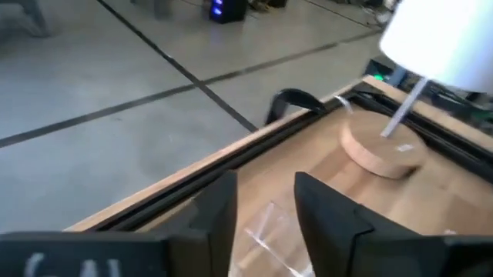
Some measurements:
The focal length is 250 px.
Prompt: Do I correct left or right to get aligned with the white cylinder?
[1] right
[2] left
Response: 1

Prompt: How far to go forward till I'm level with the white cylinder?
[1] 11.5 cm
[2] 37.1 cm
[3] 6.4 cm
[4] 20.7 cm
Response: 4

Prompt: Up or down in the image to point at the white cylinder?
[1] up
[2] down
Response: 1

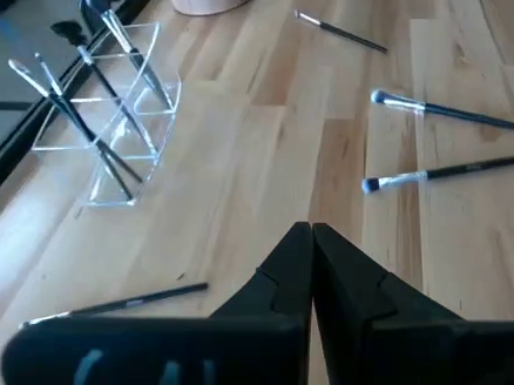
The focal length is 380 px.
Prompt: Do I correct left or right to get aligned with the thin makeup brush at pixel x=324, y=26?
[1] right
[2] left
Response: 1

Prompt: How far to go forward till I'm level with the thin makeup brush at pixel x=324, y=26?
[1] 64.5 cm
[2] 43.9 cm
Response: 2

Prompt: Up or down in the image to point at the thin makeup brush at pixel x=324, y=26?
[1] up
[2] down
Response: 1

